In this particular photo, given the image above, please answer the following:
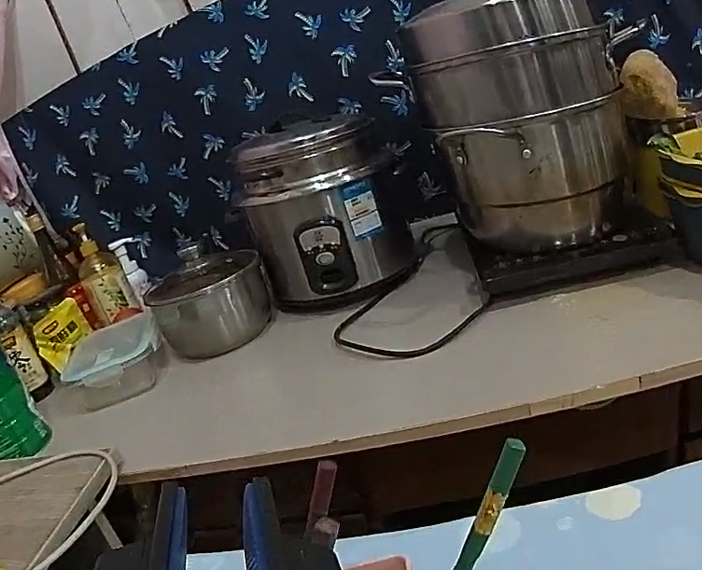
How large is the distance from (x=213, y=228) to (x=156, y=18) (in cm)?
46.3

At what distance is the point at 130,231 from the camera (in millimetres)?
1163

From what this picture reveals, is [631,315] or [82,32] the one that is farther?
[82,32]

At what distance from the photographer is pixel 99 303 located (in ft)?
3.144

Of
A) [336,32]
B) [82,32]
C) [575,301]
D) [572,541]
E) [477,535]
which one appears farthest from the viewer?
[82,32]

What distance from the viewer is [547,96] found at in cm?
62.3

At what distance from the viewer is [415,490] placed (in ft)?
2.215

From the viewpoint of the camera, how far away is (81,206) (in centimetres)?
113.1

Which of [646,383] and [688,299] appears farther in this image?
[688,299]

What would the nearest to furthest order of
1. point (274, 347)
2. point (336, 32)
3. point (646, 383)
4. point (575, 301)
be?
point (646, 383), point (575, 301), point (274, 347), point (336, 32)

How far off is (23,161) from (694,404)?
129.1cm

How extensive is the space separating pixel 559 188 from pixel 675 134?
9.09 inches

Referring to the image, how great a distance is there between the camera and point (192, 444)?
1.994ft

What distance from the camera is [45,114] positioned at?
1.040 meters

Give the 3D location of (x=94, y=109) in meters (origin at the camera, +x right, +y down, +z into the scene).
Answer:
(-0.487, -0.363, 1.034)

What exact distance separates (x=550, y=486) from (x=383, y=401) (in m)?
0.271

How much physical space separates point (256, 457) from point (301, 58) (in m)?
0.711

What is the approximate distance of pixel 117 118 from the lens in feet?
3.417

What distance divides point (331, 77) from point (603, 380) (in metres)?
0.702

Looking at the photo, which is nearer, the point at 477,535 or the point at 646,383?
the point at 477,535

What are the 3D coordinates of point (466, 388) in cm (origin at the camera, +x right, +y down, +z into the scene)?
(11.8, 10.0, 56.9)

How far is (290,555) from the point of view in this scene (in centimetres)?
8.9

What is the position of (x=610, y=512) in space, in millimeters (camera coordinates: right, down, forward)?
(213, 165, 398)
